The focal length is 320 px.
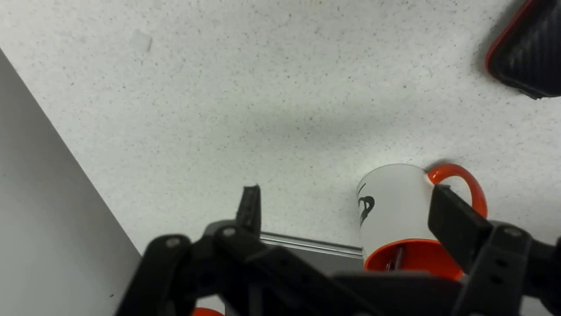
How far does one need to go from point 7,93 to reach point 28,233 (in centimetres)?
17.3

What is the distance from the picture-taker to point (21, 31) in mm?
292

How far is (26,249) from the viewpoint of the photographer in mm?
407

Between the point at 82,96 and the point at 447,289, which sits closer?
the point at 447,289

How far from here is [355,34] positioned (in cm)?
25.9

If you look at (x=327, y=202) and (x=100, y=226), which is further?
(x=100, y=226)

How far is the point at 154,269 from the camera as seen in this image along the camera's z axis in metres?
0.10

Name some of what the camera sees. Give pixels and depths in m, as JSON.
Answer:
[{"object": "pen", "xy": [398, 258], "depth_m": 0.307}]

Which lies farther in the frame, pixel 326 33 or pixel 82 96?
pixel 82 96

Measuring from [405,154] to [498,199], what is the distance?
0.12 m

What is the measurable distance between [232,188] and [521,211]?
12.71 inches

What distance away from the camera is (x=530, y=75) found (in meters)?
0.23

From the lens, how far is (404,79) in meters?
0.28

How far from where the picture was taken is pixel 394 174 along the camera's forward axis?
12.74 inches

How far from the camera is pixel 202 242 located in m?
0.12

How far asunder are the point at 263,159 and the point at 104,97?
17.3 centimetres

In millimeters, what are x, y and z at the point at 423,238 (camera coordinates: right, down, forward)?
(113, 63, 257)

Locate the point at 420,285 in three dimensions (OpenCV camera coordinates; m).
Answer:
(0.039, 0.036, 0.091)
